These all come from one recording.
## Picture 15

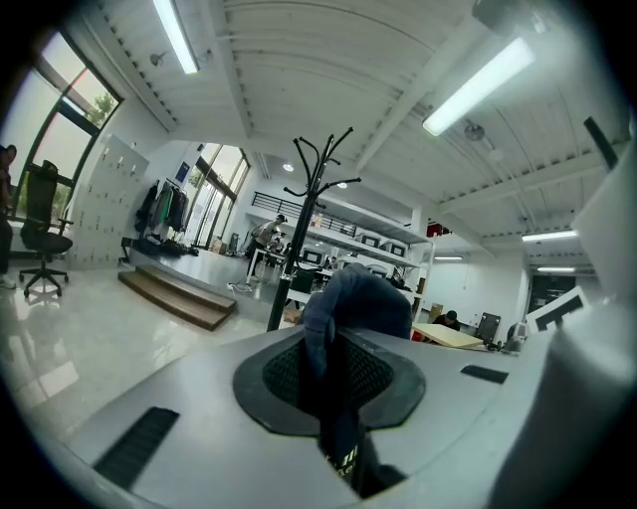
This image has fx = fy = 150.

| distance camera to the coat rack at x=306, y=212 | 2 ft |
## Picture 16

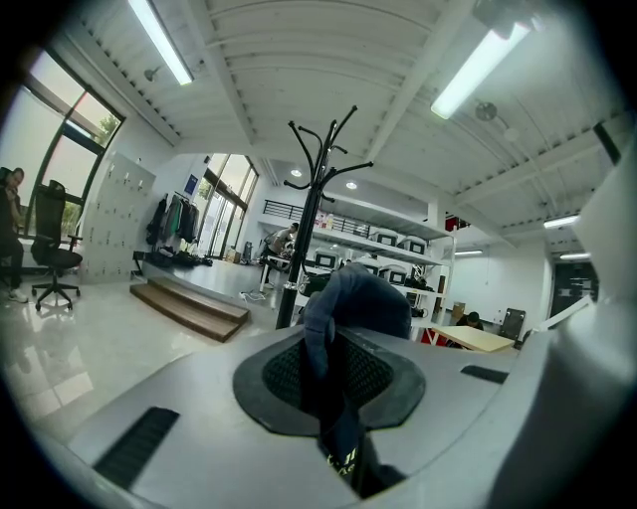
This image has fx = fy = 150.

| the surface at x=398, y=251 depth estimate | 5 ft |
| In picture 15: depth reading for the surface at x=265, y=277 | 11 ft |
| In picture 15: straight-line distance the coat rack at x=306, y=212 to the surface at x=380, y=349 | 2 ft |
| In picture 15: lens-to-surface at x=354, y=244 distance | 5 ft |
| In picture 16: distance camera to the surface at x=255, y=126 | 6 ft |
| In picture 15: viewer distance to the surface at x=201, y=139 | 6 ft |
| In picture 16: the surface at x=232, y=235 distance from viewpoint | 17 ft |
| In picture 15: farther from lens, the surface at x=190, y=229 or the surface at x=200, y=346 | the surface at x=190, y=229 |
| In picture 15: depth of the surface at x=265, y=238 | 9 ft |
